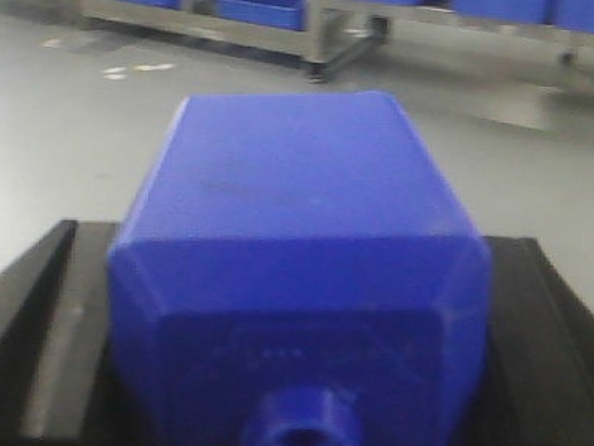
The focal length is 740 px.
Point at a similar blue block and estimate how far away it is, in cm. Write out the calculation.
Position in the image: (299, 262)
Edge pixels: (109, 303), (487, 303)
Apparent size = 487 - 109 = 378 px
Real size ≈ 4.5 cm
Depth = focal length * real size / apparent size = 740 * 4.5 / 378 = 8.8 cm
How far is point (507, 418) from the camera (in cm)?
8.1
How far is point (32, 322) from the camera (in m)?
0.090
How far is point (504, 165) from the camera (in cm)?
239.2
